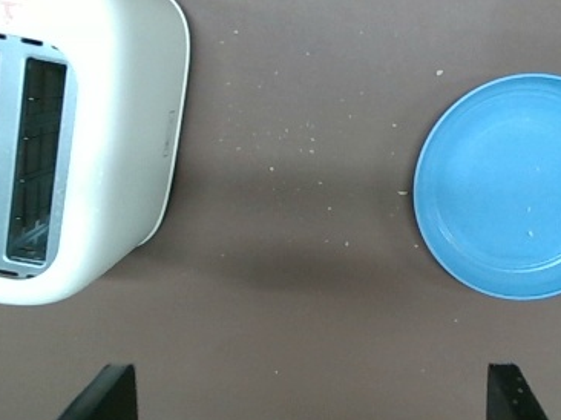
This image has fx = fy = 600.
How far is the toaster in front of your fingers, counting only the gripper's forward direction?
I'd say 22.2 centimetres.
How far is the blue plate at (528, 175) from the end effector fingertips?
40.0 centimetres from the fingertips.
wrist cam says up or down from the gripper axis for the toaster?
Direction: up.
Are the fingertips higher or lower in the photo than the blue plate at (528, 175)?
The fingertips are lower in the photo.
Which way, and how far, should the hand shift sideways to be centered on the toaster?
About 19.1 centimetres to the left, I think.
